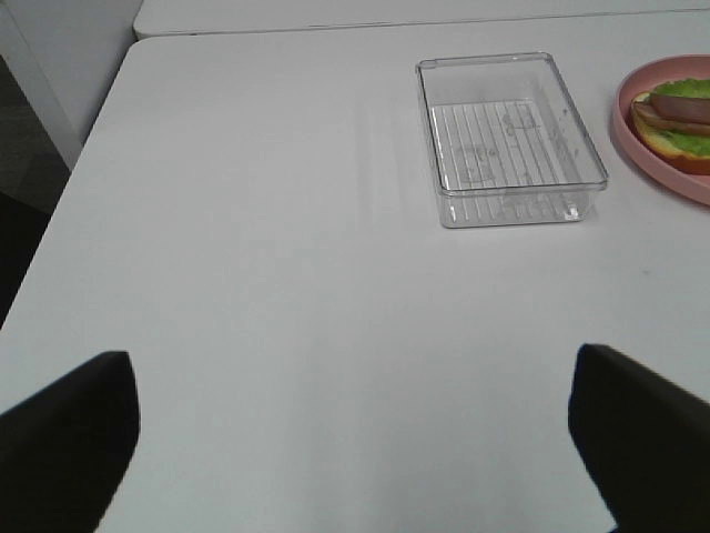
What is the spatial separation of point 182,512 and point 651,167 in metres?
0.45

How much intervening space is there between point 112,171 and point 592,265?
443 mm

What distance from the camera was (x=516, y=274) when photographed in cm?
43.7

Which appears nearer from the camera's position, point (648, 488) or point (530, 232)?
point (648, 488)

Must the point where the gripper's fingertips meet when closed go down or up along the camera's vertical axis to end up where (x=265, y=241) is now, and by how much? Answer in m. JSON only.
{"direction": "up", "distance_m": 0.032}

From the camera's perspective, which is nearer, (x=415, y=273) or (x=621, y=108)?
(x=415, y=273)

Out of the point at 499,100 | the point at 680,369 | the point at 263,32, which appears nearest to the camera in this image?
the point at 680,369

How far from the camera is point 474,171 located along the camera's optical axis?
1.691ft

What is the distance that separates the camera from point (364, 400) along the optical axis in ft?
1.22

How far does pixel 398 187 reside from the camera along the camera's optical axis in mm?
506

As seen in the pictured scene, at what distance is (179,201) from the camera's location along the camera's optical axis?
503 mm

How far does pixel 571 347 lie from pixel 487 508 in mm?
131

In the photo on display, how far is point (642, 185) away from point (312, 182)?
0.30 metres

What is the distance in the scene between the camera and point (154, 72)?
2.105ft

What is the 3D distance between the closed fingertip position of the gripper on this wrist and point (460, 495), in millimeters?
252

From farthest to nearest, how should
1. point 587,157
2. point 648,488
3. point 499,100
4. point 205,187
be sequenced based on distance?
point 499,100, point 205,187, point 587,157, point 648,488

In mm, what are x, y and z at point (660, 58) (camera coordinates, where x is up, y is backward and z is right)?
(206, -622, 346)

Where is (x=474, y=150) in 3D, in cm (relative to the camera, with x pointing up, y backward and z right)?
(8.9, -53.5, 11.8)

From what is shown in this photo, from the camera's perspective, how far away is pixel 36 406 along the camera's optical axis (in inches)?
3.60

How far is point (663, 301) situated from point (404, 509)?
250 millimetres

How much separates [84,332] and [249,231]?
14.9cm

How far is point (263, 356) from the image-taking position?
0.40 m

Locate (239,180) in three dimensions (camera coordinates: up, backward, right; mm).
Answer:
(58, -518, -108)

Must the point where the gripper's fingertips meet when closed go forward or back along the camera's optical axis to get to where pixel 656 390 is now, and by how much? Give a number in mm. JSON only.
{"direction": "back", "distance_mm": 25}

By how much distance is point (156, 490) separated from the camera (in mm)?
341

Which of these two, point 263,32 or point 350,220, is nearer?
point 350,220

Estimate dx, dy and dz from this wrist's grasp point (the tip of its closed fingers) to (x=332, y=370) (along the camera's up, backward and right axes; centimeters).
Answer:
(-5.9, -26.8, -1.5)
